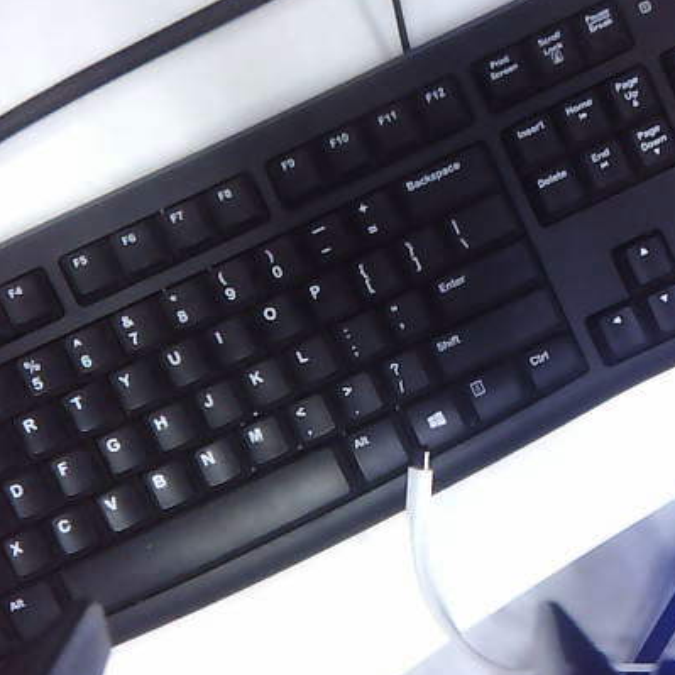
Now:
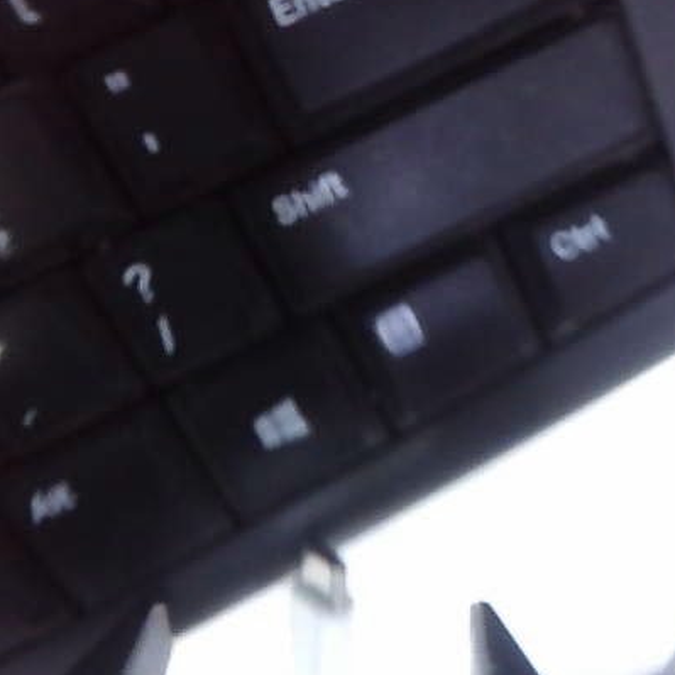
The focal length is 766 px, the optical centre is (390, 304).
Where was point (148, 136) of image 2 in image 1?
[401, 324]
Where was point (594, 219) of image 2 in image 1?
[545, 352]
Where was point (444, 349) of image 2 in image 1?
[494, 395]
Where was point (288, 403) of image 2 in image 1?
[439, 413]
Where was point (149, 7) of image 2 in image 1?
[404, 287]
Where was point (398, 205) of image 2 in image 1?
[477, 346]
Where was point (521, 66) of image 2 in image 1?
[517, 303]
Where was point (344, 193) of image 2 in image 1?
[459, 341]
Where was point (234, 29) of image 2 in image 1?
[428, 293]
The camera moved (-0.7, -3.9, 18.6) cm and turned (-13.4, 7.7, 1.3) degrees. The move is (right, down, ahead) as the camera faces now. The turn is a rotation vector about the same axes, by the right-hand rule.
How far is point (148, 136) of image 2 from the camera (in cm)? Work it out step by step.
Match in image 1: (401, 324)
Lens distortion: small
With the camera's turn undone = (401, 324) rotated by (13.4, -7.7, -1.3) degrees = (295, 143)
Disparity in x = 295 - 148 = 147 px
Pixels from centre = 295 - 390 = -95 px
Depth = (focal length × move right - pixels from centre × move ahead) / disparity = (766 × (-0.7) - (-95) × 18.6) / 147 = (-536.2 - (-1767)) / 147 = 1230.8 / 147 = 8.4 cm
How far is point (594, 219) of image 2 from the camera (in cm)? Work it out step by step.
Match in image 1: (545, 352)
Lens distortion: small
With the camera's turn undone = (545, 352) rotated by (13.4, -7.7, -1.3) degrees = (440, 170)
Disparity in x = 440 - 594 = -154 px
Pixels from centre = 440 - 390 = 50 px
Depth = (focal length × move right - pixels from centre × move ahead) / disparity = (766 × (-0.7) - 50 × 18.6) / (-154) = (-536.2 - 930) / (-154) = -1466.2 / (-154) = 9.5 cm
